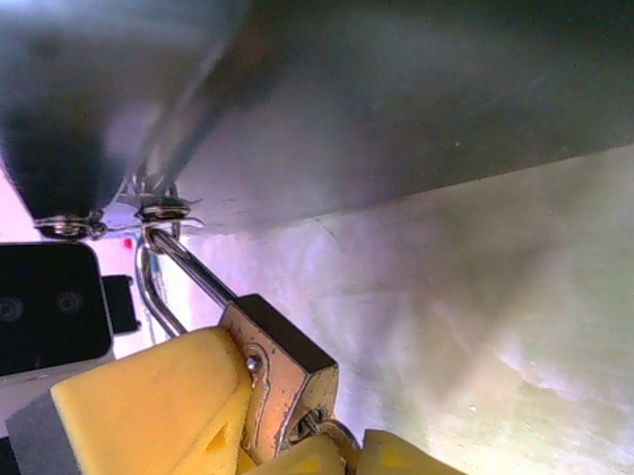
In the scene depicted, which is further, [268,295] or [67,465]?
[268,295]

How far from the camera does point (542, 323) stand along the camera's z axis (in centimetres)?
10.2

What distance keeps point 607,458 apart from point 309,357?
0.192ft

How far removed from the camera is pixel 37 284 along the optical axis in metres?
0.17

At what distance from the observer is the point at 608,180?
0.09 meters

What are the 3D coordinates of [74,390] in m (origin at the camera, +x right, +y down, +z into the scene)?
(-0.047, 0.029, 0.099)

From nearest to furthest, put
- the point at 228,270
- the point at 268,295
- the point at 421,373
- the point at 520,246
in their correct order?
the point at 520,246, the point at 421,373, the point at 268,295, the point at 228,270

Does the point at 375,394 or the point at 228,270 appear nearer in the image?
the point at 375,394

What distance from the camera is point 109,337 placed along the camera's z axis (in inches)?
6.88

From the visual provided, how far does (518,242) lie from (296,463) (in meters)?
0.06

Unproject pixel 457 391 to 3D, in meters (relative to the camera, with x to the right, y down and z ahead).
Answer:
(0.036, 0.039, 0.128)

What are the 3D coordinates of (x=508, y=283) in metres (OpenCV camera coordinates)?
(0.042, 0.010, 0.110)

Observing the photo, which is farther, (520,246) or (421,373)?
(421,373)

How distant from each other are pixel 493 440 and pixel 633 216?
6.2 centimetres

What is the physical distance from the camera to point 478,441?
122 millimetres

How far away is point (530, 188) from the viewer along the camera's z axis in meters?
0.10

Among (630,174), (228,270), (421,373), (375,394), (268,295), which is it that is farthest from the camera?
(228,270)

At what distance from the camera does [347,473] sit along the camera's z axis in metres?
0.07

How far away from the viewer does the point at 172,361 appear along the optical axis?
9.9 centimetres

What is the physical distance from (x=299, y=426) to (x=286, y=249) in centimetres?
13.0

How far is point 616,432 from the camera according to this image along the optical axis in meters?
0.09

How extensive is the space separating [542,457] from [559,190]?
56 mm

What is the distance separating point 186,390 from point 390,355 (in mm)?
76
